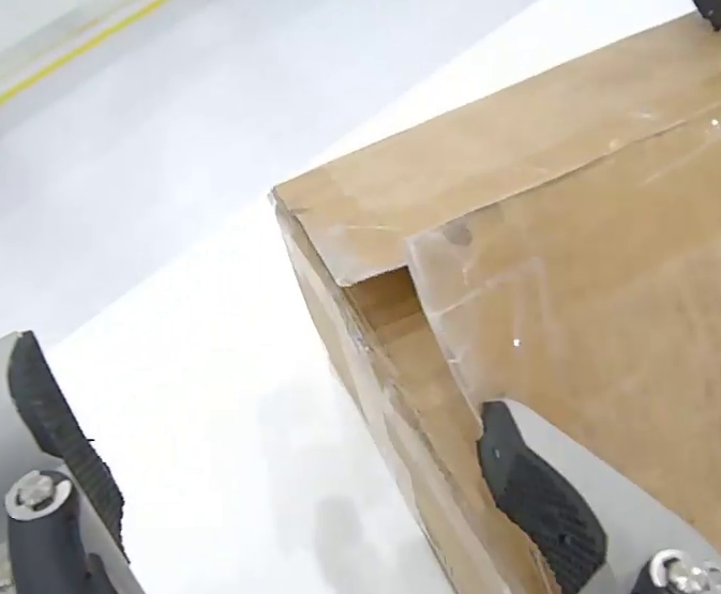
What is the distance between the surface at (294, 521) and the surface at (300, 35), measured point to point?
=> 7.2ft.
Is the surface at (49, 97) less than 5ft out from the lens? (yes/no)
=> No.
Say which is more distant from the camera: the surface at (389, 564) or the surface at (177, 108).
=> The surface at (177, 108).
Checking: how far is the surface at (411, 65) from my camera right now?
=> 6.3ft.
